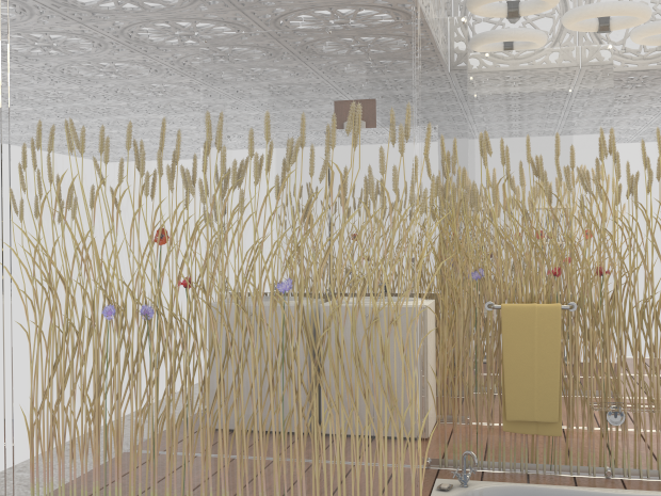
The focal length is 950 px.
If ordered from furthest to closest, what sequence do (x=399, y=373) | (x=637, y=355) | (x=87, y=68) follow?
1. (x=637, y=355)
2. (x=87, y=68)
3. (x=399, y=373)

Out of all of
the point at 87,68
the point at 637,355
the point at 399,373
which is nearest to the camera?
the point at 399,373

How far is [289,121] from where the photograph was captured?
3794mm

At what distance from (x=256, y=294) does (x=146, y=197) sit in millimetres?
623

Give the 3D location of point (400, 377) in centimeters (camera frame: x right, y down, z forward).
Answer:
(27, 50, 372)

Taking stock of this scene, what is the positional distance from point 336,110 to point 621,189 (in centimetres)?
173

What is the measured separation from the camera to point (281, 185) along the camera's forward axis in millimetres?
3803

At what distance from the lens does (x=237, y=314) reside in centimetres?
384

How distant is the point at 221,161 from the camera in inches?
152

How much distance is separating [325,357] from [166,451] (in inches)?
31.2

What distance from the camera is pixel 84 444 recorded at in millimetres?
3978

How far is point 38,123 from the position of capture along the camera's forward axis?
4.00m

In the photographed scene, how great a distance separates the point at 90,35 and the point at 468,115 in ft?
6.48

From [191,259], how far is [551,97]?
2076mm

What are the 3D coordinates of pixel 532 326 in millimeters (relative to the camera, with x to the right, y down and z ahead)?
(988, 388, 4766)

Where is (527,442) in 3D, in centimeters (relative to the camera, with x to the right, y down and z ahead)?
(98, 97, 486)

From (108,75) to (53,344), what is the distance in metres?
1.18

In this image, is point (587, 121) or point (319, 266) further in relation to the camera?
point (587, 121)

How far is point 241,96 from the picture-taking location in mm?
3830

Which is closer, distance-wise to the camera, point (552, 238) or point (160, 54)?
point (160, 54)

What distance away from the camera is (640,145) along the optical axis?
474 centimetres

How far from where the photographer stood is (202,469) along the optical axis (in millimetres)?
3878
